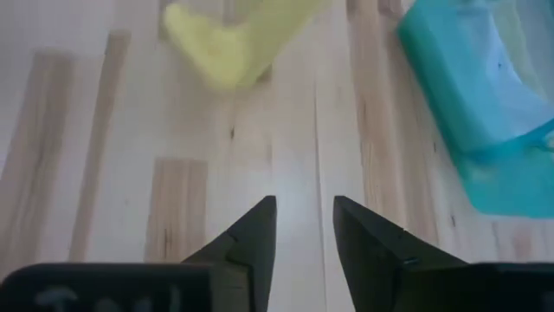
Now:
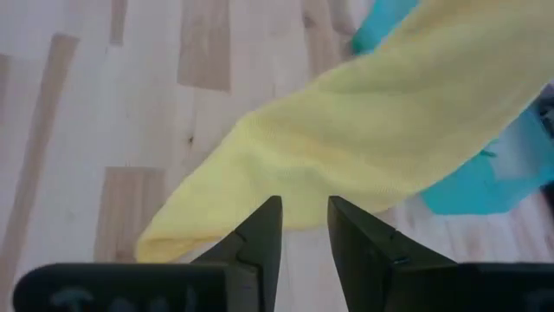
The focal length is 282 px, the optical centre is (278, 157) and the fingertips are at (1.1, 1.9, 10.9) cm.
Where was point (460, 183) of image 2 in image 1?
[509, 182]
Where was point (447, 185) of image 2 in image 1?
[493, 180]
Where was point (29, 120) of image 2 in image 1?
[91, 115]
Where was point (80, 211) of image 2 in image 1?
[135, 197]
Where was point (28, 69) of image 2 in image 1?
[89, 67]
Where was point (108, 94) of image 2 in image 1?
[157, 88]
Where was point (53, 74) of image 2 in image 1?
[109, 71]
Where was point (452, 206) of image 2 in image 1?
[498, 205]
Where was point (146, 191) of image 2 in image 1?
[191, 180]
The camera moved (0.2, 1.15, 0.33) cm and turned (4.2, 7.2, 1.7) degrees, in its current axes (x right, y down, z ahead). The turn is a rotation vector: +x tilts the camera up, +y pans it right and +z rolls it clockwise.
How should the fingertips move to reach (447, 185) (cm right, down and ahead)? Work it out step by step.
Same point in image 1: (493, 180)
Lens distortion: small, but the point shifts too little to triangulate reliably
Depth by eye ≈ 27.8 cm
Right of the camera ≈ 16.9 cm
Down from the camera ≈ 2.8 cm
Offset = (right, down, depth) - fingertips = (16.9, 2.8, 27.8) - (1.1, 1.9, 10.9) = (15.8, 0.9, 16.9) cm
If I closed now, would that point be between the fingertips? no
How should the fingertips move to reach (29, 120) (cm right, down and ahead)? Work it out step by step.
Same point in image 1: (91, 115)
Lens distortion: small
Without the rotation = (91, 115) rotated by (-4.2, -7.2, -1.7) degrees = (36, 139)
Parallax in y = 139 - 120 = 19 px
Pixels from centre = 139 - 157 = -18 px
Depth = (focal length × move down - pixels from centre × move ahead) / parallax = (282 × 1.15 - (-18) × 0.33) / 19 = (324.3 - (-5.94)) / 19 = 330.24 / 19 = 17.4 cm
Right of the camera = (x - centre x) × depth / focal length = (29 - 278) × 17.4 / 282 = -15.4 cm
Down from the camera = (y - centre y) × depth / focal length = (120 - 157) × 17.4 / 282 = -2.3 cm
Offset = (right, down, depth) - fingertips = (-15.4, -2.3, 17.4) - (1.1, 1.9, 10.9) = (-16.5, -4.2, 6.5) cm
If I closed now, would that point be between the fingertips? no
